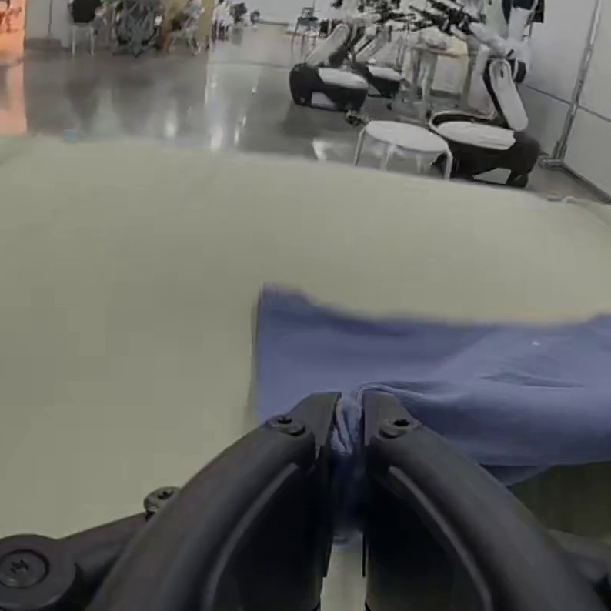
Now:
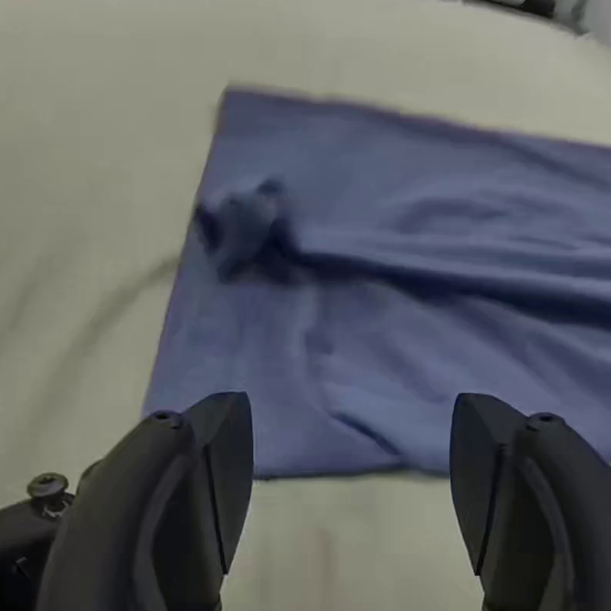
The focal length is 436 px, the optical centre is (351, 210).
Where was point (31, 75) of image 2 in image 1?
[77, 291]
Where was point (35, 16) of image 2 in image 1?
[67, 209]
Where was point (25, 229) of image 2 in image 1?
[107, 459]
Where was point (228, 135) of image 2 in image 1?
[255, 380]
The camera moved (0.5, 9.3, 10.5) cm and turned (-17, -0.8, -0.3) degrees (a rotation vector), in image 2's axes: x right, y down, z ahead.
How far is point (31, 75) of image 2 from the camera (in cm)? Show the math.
Match in image 1: (77, 291)
Lens distortion: too large to triangulate
Depth by eye ≈ 34.0 cm
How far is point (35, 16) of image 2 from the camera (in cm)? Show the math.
Match in image 1: (67, 209)
Lens distortion: too large to triangulate
Depth by eye ≈ 46.1 cm
